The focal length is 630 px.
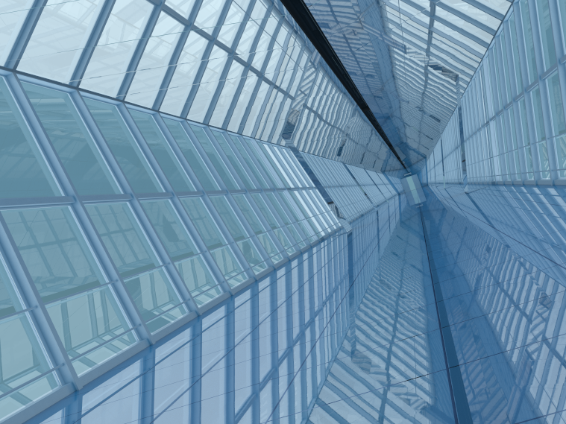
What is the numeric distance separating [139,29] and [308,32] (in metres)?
2.97

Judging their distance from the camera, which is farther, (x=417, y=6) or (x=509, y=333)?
(x=417, y=6)

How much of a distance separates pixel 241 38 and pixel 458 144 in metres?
34.2

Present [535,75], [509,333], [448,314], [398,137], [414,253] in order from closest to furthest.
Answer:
[509,333] → [448,314] → [414,253] → [535,75] → [398,137]

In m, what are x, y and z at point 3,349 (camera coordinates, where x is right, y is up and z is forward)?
(-16.07, -7.50, 40.33)

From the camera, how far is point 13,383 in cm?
4023

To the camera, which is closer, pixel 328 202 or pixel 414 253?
pixel 414 253

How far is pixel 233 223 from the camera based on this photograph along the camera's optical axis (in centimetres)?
3105

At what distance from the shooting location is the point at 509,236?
8.07 m

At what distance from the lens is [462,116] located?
24.4 meters

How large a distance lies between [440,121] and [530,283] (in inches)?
1564

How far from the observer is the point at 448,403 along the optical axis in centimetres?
317

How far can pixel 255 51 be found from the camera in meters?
10.4

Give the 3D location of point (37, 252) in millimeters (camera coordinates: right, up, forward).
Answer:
(-13942, -2126, 38232)

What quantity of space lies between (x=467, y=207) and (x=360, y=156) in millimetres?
34562

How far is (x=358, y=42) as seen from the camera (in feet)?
37.9

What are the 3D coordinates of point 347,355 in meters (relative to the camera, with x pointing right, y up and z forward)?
(0.44, -0.92, 4.80)

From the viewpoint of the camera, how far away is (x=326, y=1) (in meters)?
8.43

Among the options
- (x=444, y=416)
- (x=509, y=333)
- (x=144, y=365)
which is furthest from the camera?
(x=144, y=365)

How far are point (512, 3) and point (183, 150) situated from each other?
834 inches

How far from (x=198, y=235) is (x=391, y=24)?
18.9 feet

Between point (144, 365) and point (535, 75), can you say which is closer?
point (144, 365)

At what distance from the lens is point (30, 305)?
7.70 meters
